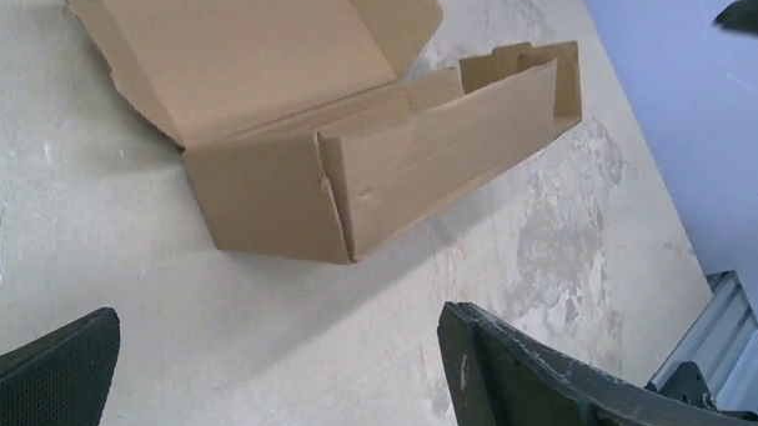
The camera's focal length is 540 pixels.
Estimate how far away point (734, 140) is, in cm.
58.5
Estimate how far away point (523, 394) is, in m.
0.096
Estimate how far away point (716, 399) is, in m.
0.513
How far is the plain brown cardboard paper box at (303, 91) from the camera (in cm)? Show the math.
True size ≈ 26.0 cm
Edge pixels: (119, 91), (578, 91)
Size in pixels = 578 - 119 = 459 px
Depth = focal length × true size / size in pixels = 540 × 26.0 / 459 = 30.6 cm
